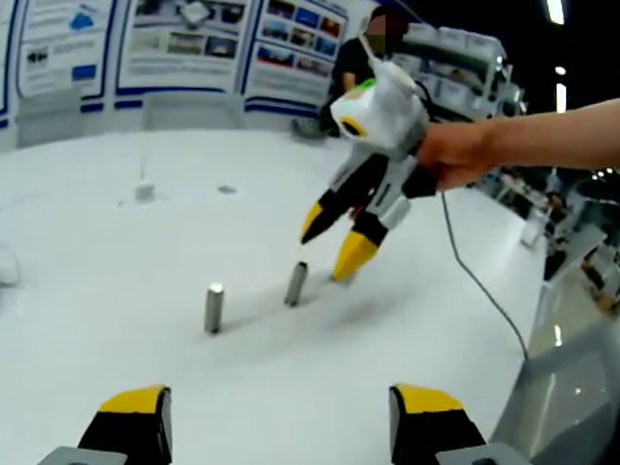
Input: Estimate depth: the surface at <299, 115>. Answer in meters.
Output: Roughly 2.601 m from the viewpoint.
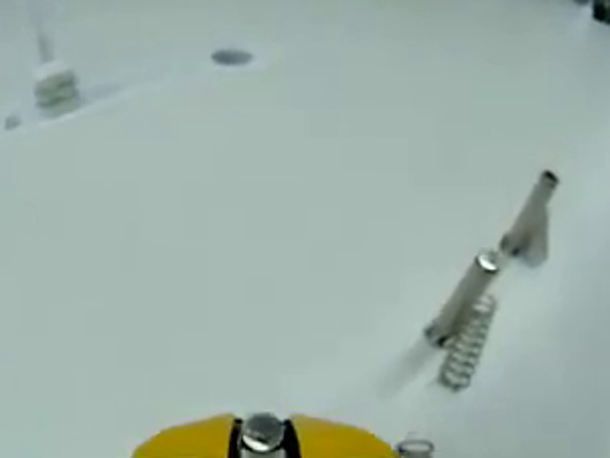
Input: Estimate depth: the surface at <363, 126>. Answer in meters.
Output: Roughly 0.324 m from the viewpoint.
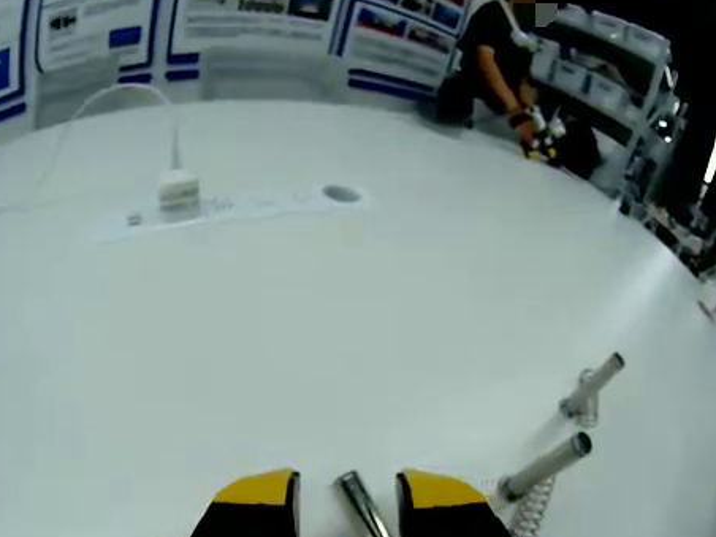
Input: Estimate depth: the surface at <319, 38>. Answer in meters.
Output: Roughly 1.682 m from the viewpoint.
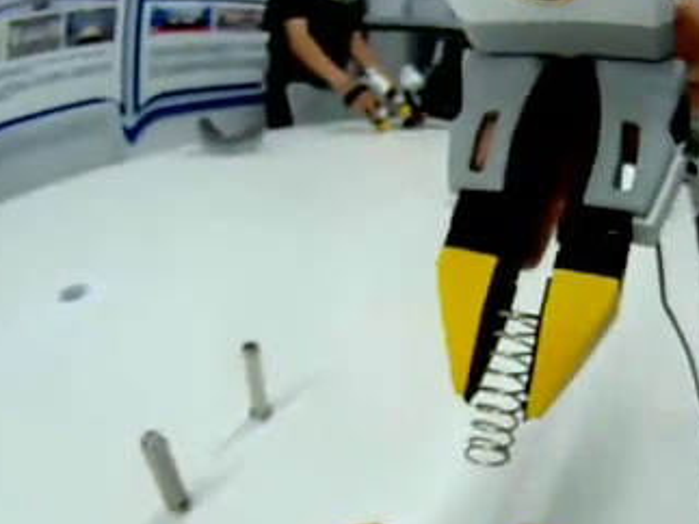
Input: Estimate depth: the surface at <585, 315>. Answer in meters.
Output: Roughly 0.115 m from the viewpoint.
